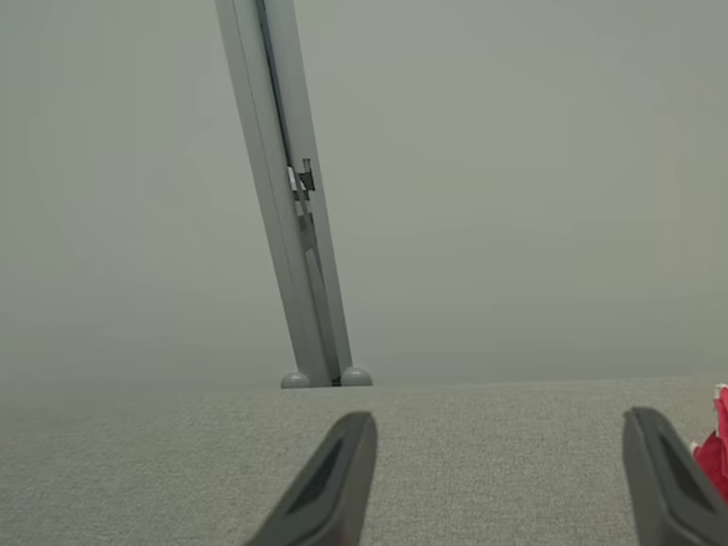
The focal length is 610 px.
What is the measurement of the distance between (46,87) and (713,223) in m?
0.740

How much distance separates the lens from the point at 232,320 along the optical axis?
821mm

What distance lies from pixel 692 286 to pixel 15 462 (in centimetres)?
66.5

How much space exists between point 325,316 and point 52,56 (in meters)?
0.390

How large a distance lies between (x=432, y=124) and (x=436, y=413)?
365 mm

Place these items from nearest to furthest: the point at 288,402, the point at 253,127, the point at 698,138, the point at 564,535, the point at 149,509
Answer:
the point at 564,535
the point at 149,509
the point at 288,402
the point at 698,138
the point at 253,127

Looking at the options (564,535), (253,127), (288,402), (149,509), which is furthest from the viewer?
(253,127)

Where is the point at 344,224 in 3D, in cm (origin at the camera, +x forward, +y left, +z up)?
(75.7, 2.2, 5.5)

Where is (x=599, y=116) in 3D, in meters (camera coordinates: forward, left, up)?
(0.645, -0.245, 0.167)

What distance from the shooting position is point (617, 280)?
0.693 meters

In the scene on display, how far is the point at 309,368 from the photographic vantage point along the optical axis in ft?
2.727

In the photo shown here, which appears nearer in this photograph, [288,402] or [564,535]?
[564,535]

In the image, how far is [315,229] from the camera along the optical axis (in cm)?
76.8

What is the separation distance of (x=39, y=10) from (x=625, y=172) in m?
0.629

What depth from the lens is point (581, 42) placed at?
2.066 ft

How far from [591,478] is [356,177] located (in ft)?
1.577

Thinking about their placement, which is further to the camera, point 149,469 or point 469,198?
point 469,198

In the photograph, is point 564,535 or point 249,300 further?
point 249,300

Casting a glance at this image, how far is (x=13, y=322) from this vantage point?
34.84 inches

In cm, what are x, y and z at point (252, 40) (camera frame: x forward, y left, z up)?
(70.7, 10.9, 23.3)

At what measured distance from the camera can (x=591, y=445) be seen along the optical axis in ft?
1.200

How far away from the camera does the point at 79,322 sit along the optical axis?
86.4cm

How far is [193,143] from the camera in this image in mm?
753
